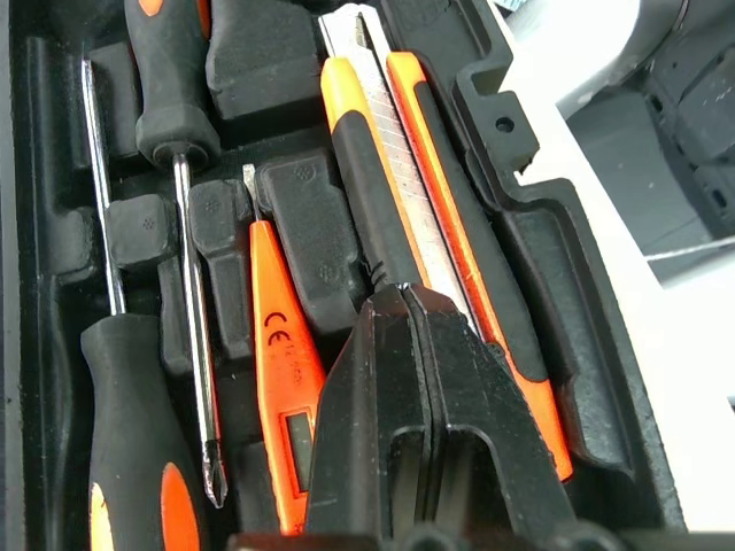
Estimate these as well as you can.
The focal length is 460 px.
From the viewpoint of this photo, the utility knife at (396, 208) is 11.3 cm away.
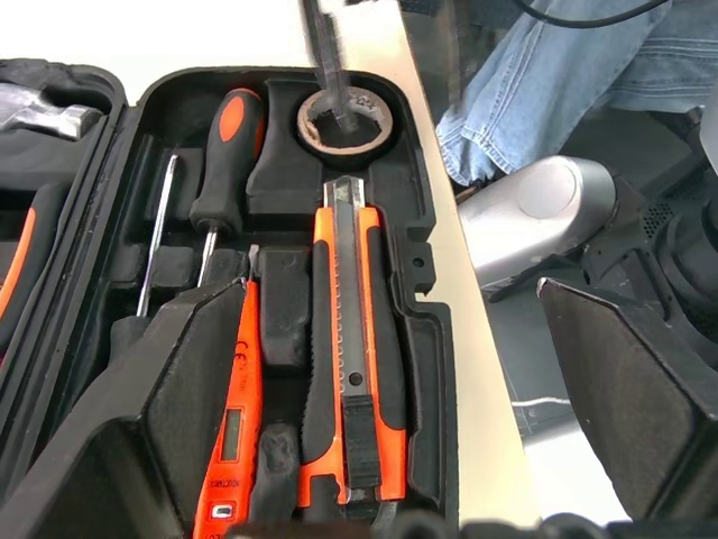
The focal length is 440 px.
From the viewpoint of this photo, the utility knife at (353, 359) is 16.1 cm away.
